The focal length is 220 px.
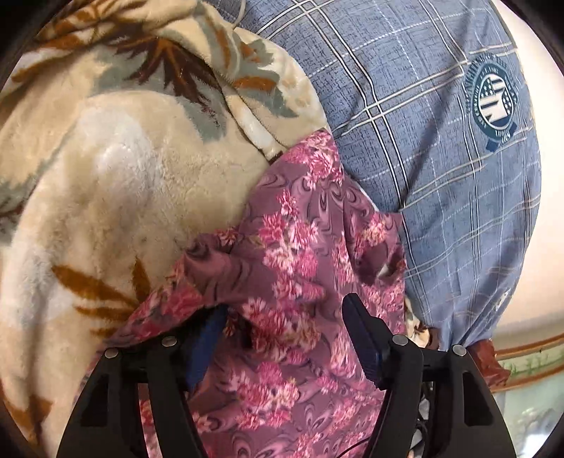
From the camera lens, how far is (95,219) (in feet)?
0.22

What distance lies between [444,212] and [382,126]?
0.18 meters

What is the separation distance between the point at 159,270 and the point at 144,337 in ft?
0.13

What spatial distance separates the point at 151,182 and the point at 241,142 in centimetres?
9.0

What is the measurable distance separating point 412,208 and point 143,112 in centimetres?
34.4

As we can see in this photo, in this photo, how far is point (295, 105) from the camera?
7.31 inches

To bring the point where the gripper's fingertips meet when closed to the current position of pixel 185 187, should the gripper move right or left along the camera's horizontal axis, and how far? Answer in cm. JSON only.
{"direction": "left", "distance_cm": 5.5}

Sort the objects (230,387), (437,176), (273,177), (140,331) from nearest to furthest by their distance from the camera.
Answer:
(140,331) → (230,387) → (273,177) → (437,176)

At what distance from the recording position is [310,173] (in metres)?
0.17

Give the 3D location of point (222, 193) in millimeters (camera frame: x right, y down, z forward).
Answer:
(-40, -28, 137)

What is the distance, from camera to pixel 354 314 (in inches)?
3.89

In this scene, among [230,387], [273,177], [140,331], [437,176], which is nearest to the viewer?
[140,331]

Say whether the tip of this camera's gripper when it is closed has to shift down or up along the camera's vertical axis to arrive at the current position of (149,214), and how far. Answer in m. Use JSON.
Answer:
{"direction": "up", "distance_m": 0.046}

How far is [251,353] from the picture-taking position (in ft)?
0.39

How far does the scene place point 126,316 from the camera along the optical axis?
0.269 ft

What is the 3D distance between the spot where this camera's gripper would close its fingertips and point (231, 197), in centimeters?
7.2

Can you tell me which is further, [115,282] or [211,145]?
[211,145]

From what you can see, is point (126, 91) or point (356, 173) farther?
point (356, 173)

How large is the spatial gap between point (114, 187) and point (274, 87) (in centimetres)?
15.6

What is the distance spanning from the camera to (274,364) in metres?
0.13

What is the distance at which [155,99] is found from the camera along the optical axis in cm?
8.8

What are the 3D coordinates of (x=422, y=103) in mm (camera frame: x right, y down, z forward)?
(176, -167, 195)

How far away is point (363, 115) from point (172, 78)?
208mm

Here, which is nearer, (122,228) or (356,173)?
(122,228)

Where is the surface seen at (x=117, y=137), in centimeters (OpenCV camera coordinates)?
(-7.5, -4.5, 7.0)

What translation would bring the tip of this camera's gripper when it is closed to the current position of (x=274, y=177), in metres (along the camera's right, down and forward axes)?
(-0.006, -0.075, 0.017)

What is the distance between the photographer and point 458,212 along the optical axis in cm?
28.3
